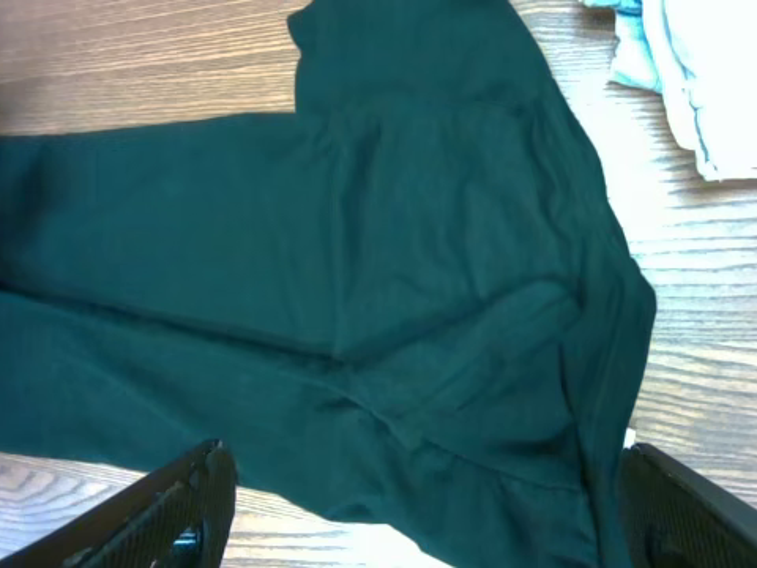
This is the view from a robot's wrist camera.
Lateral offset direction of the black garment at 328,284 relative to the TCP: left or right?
left
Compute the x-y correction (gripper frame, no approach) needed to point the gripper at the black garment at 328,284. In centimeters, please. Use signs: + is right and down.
-7.6, 9.5
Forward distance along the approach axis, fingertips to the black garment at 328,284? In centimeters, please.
28.8
